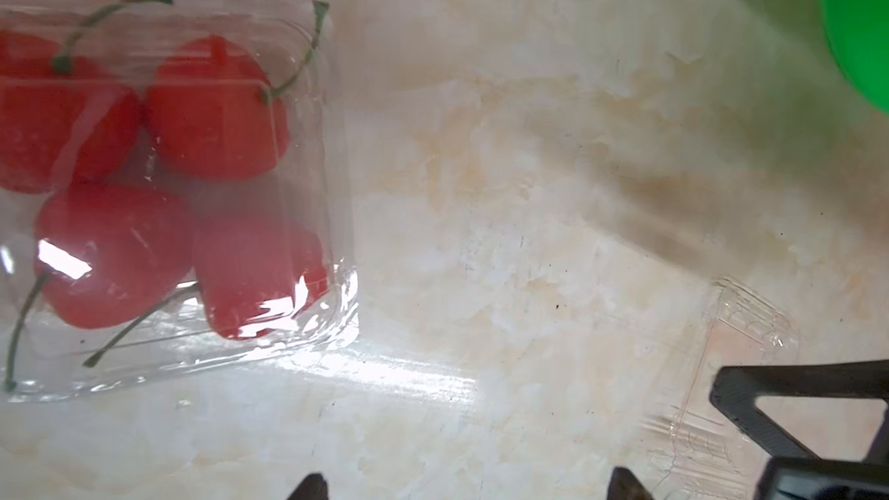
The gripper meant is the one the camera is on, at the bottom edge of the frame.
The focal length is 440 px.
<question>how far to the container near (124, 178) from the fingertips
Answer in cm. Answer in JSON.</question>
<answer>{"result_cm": 12.2}</answer>
